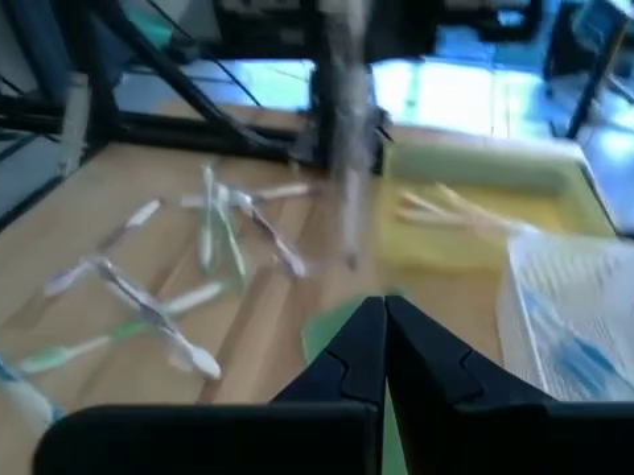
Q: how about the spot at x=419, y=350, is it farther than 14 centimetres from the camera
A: no
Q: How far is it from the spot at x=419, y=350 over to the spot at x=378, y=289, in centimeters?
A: 39.2 centimetres
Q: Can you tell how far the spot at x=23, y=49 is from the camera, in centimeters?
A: 248.6 centimetres
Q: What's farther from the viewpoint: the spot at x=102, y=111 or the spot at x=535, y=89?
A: the spot at x=535, y=89
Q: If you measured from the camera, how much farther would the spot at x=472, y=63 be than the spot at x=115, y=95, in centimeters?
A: 264.1 centimetres
